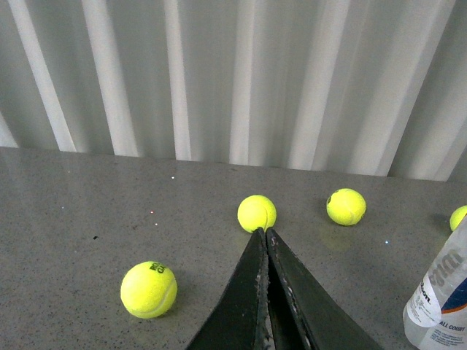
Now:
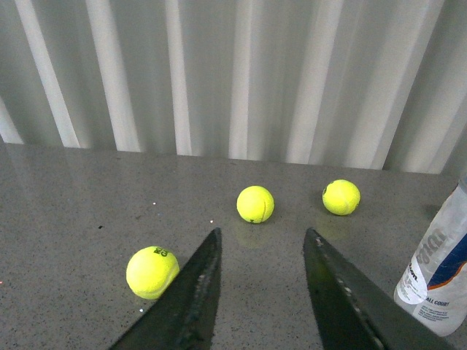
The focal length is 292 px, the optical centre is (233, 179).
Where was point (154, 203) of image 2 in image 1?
[151, 212]
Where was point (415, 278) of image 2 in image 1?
[428, 300]
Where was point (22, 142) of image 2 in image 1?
[16, 146]
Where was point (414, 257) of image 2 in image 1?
[427, 277]
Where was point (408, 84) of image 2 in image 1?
[415, 89]
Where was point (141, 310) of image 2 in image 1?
[136, 329]
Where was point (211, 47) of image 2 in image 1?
[211, 50]
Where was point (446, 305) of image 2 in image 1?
[461, 330]
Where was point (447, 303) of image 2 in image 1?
[463, 328]
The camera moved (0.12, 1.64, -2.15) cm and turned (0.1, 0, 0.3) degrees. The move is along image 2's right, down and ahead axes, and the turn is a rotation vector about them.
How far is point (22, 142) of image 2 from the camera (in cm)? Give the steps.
In image 1: (16, 146)
Lens distortion: small
Corrected for the turn = (16, 146) rotated by (-0.1, 0, -0.3) degrees = (16, 148)
Disparity in x = 16 - 22 = -6 px, too small to triangulate
Depth by eye: about 78.0 cm
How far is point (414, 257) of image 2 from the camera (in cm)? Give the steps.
In image 1: (427, 277)
Lens distortion: small
Corrected for the turn = (427, 277) rotated by (-0.1, 0, -0.3) degrees = (428, 277)
Disparity in y = 277 - 257 = 20 px
Pixels from centre = 277 - 179 = 98 px
Depth = (focal length * move down - pixels from centre * move ahead) / disparity = (292 * 1.64 - 98 * (-2.15)) / 20 = (478.88 - (-210.7)) / 20 = 689.58 / 20 = 34.5 cm
